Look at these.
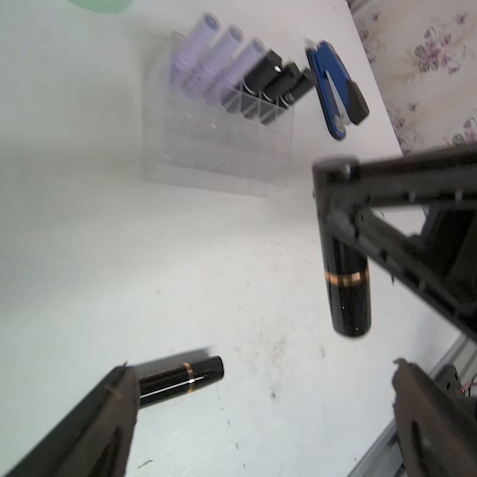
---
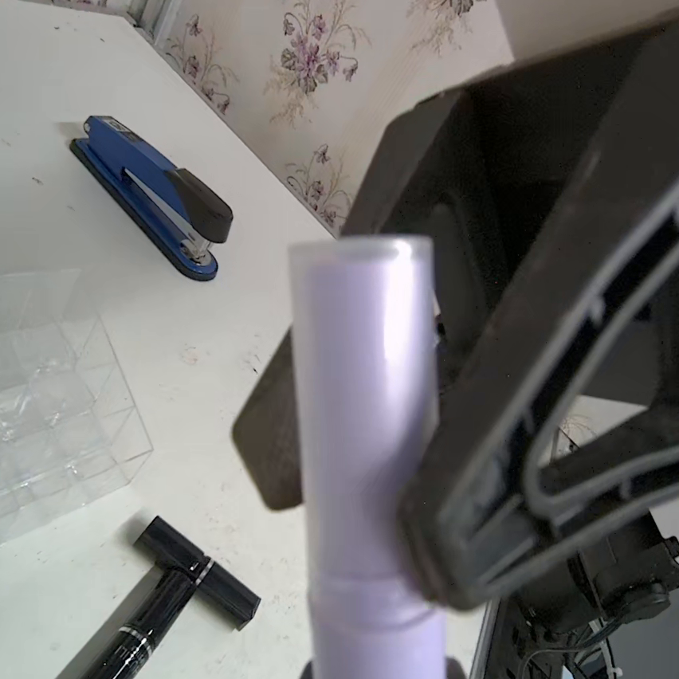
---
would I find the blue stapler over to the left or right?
left

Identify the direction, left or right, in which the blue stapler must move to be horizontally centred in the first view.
left

